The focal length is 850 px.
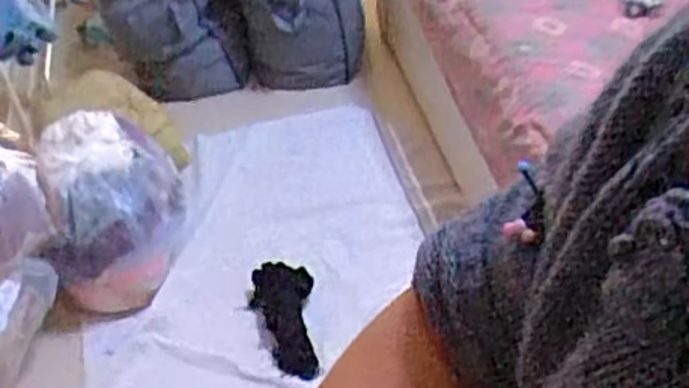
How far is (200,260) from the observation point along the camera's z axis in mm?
1813

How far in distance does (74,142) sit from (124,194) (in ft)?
0.582

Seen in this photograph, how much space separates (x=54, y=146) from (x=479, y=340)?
1562mm

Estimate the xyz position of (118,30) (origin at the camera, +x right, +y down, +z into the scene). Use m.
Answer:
(-0.610, -0.440, 2.282)

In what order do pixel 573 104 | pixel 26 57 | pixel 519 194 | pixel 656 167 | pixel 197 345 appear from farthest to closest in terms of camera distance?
pixel 26 57
pixel 197 345
pixel 573 104
pixel 519 194
pixel 656 167

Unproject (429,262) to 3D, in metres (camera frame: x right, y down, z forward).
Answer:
(0.041, 0.033, 0.407)

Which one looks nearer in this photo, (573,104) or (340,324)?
(573,104)

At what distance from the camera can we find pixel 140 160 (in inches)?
70.86

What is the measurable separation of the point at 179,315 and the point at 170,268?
0.370ft

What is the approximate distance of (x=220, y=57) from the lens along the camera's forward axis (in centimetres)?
233.2

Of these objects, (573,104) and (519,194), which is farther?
(573,104)

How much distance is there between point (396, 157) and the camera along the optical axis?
2.072m

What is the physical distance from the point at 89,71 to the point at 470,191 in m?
1.032

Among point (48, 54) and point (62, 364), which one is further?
point (48, 54)

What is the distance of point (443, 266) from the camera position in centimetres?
39.8

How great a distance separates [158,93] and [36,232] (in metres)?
0.880

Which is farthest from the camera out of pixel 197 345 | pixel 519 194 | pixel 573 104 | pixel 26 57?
pixel 26 57

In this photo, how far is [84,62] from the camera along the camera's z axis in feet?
7.407

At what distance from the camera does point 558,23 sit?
5.554 feet

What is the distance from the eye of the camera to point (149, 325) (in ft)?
5.681

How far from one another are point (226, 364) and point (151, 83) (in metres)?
1.005

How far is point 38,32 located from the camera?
2182 mm

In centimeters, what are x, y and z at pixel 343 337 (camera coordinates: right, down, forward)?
(-0.2, 29.6, 174.4)
